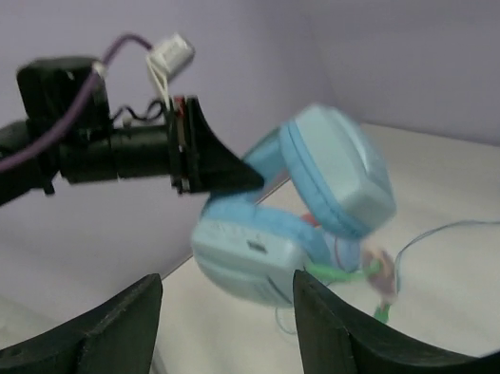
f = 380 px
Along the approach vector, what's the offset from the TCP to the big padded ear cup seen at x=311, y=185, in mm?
107 mm.

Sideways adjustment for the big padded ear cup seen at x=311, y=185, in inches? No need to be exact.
Right by 2 in.

